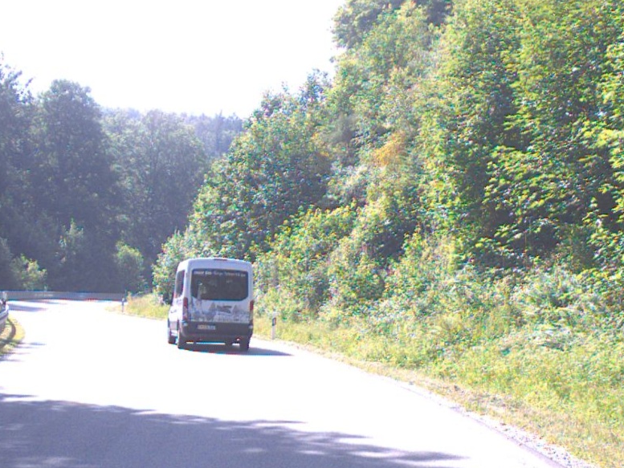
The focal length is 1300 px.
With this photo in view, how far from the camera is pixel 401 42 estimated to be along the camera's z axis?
75.3 metres

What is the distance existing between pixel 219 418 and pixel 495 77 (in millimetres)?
23877

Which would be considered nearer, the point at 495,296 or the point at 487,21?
the point at 495,296

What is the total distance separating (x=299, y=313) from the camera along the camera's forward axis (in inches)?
2103

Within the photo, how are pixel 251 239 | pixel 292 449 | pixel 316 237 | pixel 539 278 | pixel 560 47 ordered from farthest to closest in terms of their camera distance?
pixel 251 239 > pixel 316 237 > pixel 560 47 > pixel 539 278 > pixel 292 449

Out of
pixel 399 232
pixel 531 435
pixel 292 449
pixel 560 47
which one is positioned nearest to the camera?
pixel 292 449

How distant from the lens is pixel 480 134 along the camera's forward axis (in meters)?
37.6

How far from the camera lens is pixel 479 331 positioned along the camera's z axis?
104 ft

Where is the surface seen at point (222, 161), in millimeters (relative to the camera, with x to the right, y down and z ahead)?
(-5519, -4232, 80540)

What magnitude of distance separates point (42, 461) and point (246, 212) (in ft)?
212

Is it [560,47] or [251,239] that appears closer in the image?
[560,47]

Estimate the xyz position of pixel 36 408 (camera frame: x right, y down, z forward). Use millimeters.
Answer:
(-3700, 2247, 17604)

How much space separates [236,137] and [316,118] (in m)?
5.08

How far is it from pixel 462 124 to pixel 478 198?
2.27 m

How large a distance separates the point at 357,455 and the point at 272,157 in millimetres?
62833

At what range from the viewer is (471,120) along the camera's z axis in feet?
123

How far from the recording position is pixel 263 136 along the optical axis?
78682 millimetres

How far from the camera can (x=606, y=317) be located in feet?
82.9

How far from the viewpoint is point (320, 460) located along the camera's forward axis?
12347 mm

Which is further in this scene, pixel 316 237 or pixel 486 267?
pixel 316 237

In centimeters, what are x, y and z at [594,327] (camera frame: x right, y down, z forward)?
(557, 173, 2523)

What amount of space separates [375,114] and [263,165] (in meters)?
6.93

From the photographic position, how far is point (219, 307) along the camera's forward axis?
3513 cm
